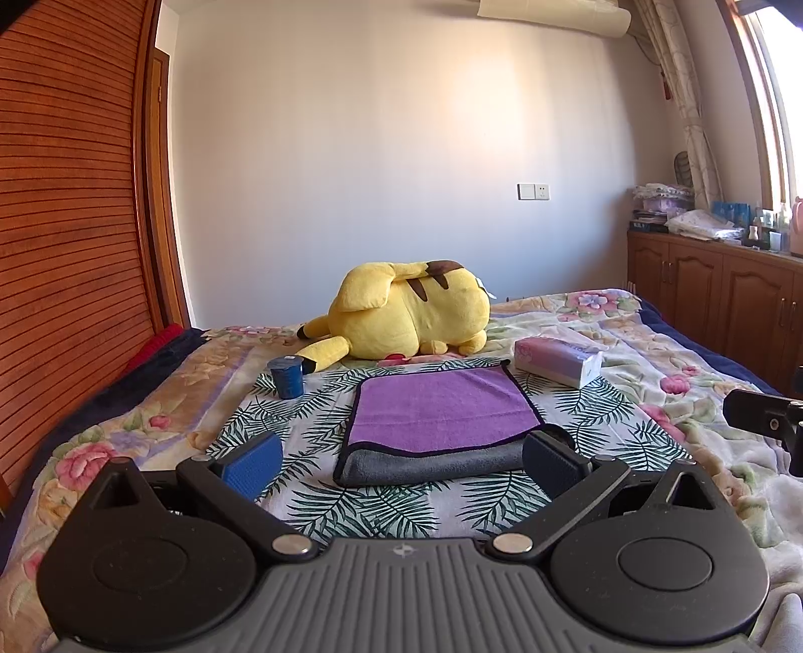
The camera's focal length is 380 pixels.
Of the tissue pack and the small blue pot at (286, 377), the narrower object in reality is the small blue pot.
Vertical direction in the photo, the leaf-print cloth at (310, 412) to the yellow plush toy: up.
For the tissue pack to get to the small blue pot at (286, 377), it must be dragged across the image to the left.
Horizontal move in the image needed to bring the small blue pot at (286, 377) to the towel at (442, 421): right.
